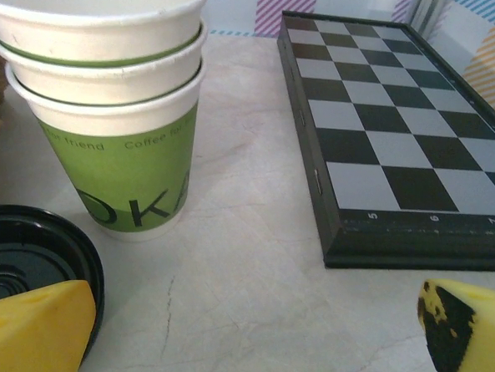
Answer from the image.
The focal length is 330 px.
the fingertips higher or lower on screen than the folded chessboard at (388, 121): lower
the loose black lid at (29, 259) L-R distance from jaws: 11.4 cm to the left
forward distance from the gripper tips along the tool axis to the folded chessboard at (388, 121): 19.7 cm
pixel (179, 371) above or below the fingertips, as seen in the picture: below
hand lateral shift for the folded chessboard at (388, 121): 11.3 cm to the right
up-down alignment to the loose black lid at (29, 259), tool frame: 4.0 cm down
